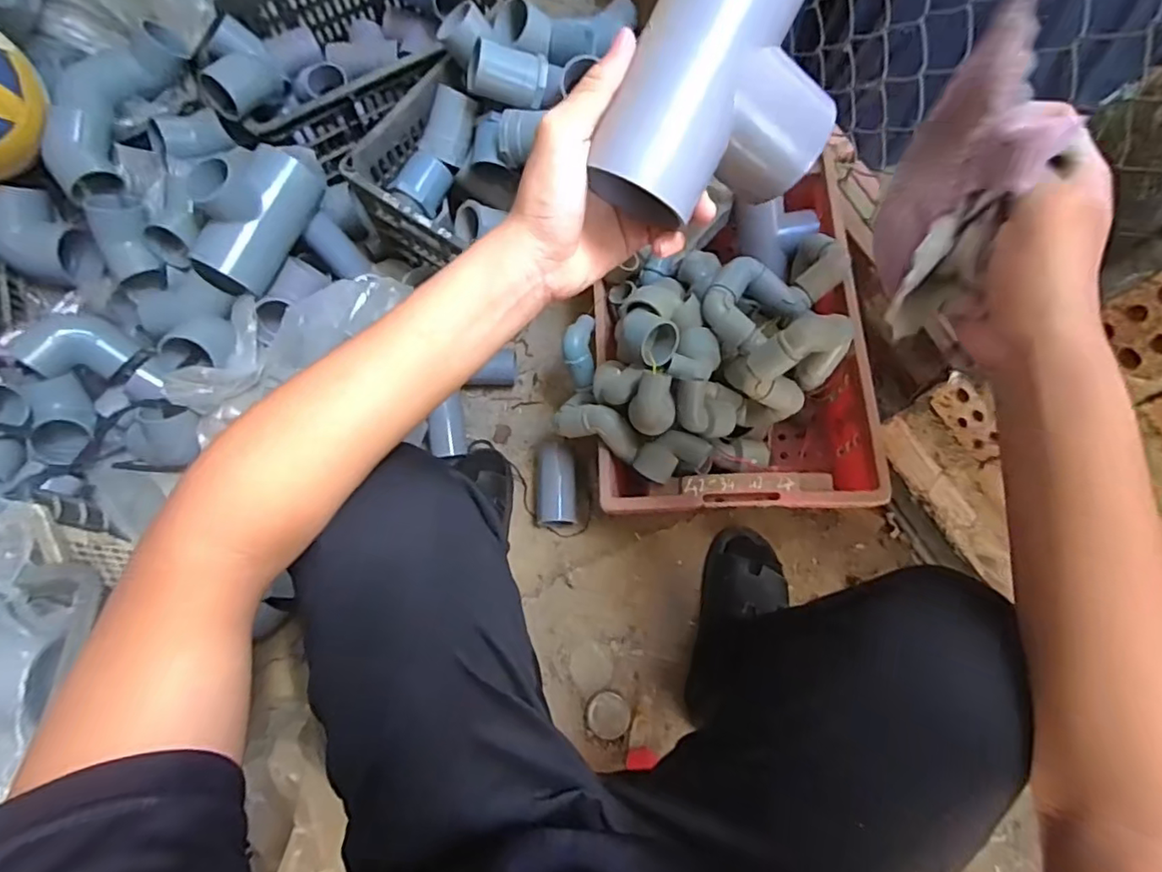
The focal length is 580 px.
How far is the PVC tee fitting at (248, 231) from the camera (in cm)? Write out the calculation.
Edge pixels: (260, 145), (260, 296)
Real span ≈ 20.4 cm
Span in the image = 296 - 145 = 151 px
Distance from the camera = focal length · real span / span in the image = 580 · 20.4 / 151 = 78.4 cm
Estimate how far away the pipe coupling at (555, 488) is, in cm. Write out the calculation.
Edge pixels: (556, 438), (555, 528)
Real span ≈ 13.3 cm
Span in the image = √((556 - 555)² + (528 - 438)²) = 90 px
Distance from the camera = focal length · real span / span in the image = 580 · 13.3 / 90 = 85.7 cm
